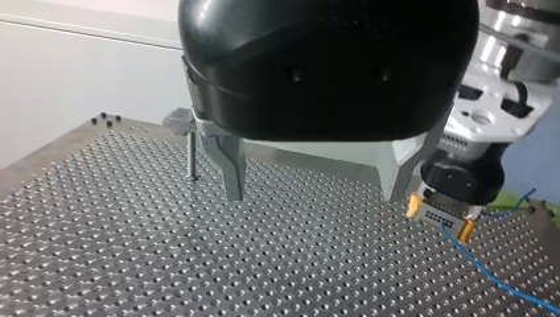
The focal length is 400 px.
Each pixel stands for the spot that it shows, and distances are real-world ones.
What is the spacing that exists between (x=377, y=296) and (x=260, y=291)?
0.13m

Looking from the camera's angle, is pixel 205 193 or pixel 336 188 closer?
pixel 205 193

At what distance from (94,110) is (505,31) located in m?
1.31

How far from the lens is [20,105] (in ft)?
4.55

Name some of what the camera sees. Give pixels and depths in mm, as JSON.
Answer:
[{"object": "post", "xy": [192, 155], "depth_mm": 594}]

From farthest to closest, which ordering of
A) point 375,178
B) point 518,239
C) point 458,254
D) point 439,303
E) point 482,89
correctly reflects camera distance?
point 375,178 > point 518,239 > point 458,254 > point 439,303 > point 482,89

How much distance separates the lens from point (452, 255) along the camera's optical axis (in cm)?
52.5

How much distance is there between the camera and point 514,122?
27.7 cm

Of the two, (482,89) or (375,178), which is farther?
(375,178)

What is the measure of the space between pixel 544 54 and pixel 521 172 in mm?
543

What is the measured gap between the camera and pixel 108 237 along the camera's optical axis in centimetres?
48.2

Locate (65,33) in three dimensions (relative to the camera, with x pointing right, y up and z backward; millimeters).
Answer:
(-661, 414, -1214)

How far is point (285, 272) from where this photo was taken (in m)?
0.46

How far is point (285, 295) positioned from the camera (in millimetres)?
434

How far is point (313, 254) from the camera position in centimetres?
49.6

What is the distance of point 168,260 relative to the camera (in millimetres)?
458

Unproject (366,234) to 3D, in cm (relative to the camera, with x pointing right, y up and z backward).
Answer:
(11.1, -8.6, -54.4)

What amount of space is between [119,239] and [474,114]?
403 mm
